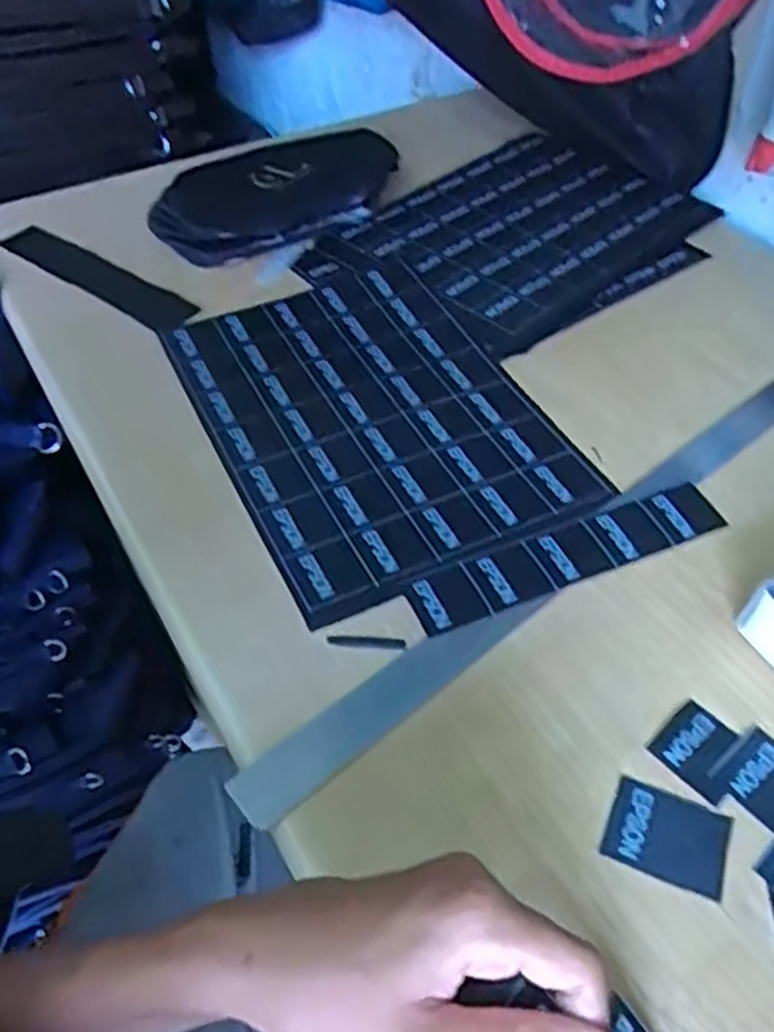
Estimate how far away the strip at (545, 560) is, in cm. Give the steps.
Edges: (414, 613), (709, 502)
Actual size ≈ 18.2 cm
Size in pixels = √((709 − 414)² + (613 − 502)²) = 315 px
Focal length ≈ 800 px
Distance from the camera = focal length × actual size ÷ size in pixels = 800 × 18.2 ÷ 315 = 46.2 cm
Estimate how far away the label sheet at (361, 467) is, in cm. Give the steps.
Edges: (302, 616), (609, 481)
Actual size ≈ 22.8 cm
Size in pixels = √((609 − 302)² + (616 − 481)²) = 335 px
Distance from the camera = focal length × actual size ÷ size in pixels = 800 × 22.8 ÷ 335 = 54.4 cm
